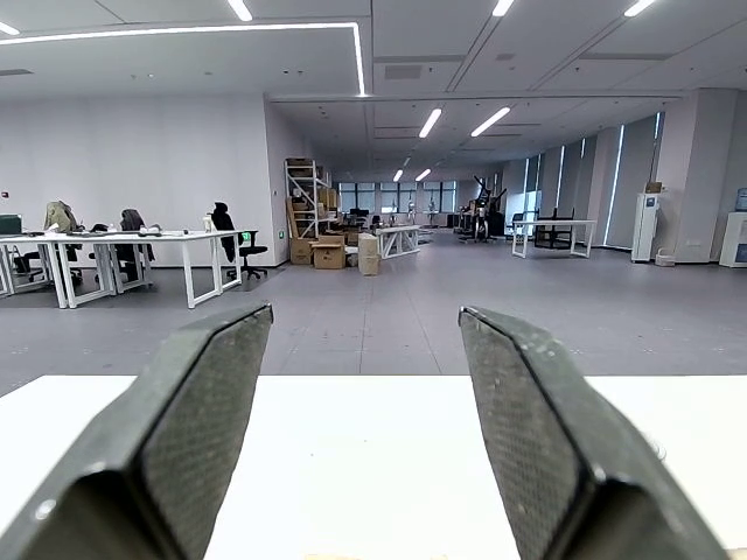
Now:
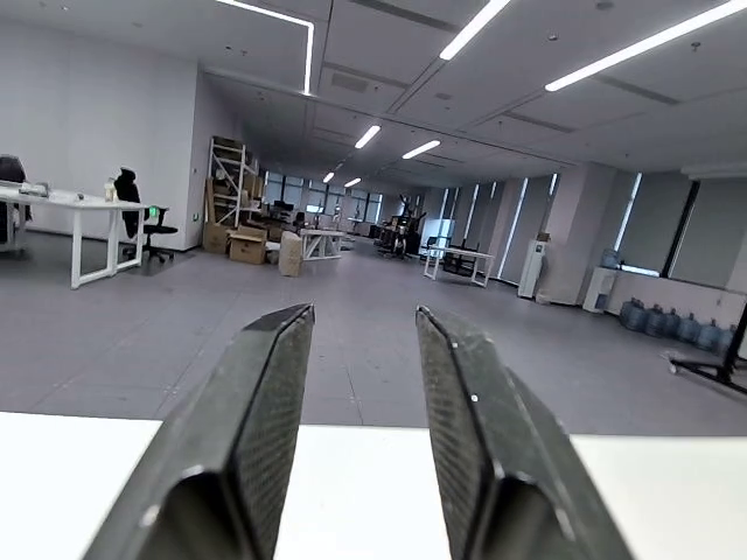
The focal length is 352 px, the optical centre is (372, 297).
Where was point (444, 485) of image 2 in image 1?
on the gripper
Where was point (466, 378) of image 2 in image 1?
on the gripper
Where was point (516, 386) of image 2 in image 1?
on the gripper
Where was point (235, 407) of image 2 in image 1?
on the gripper
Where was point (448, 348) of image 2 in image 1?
on the gripper
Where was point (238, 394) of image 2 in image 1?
on the gripper
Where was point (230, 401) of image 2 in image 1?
on the gripper
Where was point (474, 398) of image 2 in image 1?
on the gripper
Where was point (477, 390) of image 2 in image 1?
on the gripper
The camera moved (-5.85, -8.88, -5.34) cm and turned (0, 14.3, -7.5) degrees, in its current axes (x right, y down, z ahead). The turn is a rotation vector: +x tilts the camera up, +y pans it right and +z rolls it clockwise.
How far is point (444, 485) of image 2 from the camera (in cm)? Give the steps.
Same point in image 1: it moves with the camera, so can't triangulate
Depth ≈ 7.3 cm
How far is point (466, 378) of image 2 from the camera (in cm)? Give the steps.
Same point in image 1: it moves with the camera, so can't triangulate
Depth ≈ 6.5 cm
